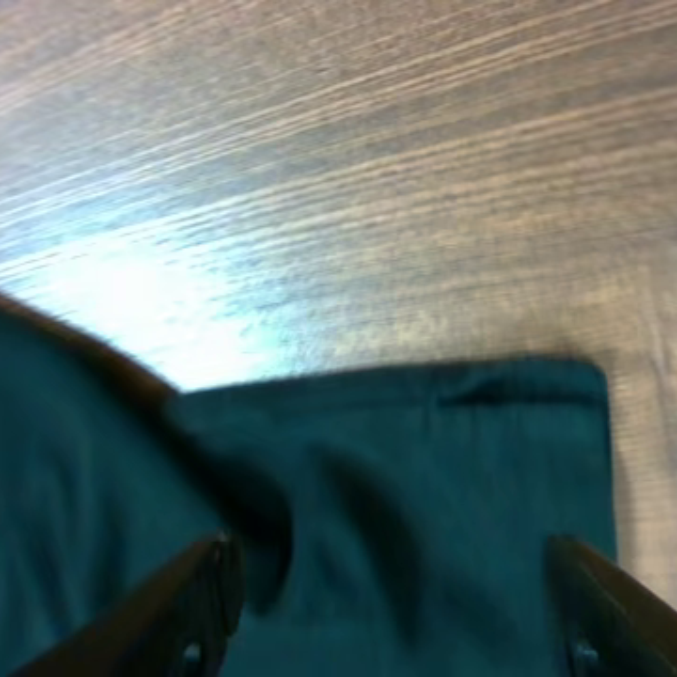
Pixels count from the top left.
What's the depth of the dark fabric at <2, 495> in this frame?
A: 51.4 cm B: 10.8 cm C: 5.0 cm D: 23.6 cm
Answer:
D
What's the sideways correction so the jaws line up with the dark fabric at <2, 495>?
A: right 15.2 cm B: left 15.2 cm
Answer:
B
